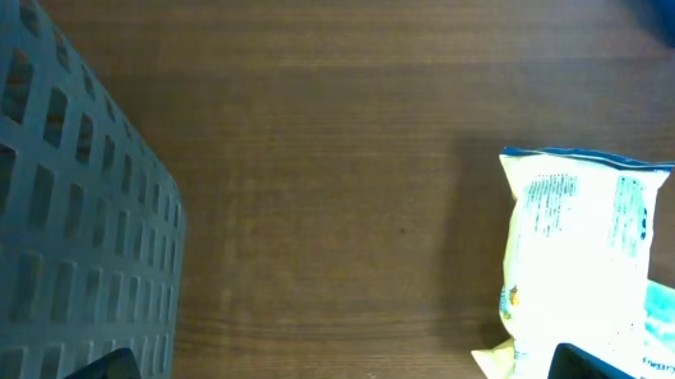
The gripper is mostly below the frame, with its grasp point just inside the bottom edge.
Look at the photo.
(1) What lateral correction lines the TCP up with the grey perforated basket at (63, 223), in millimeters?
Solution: Left by 127 mm
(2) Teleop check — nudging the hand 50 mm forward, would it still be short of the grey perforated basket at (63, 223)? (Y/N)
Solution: Y
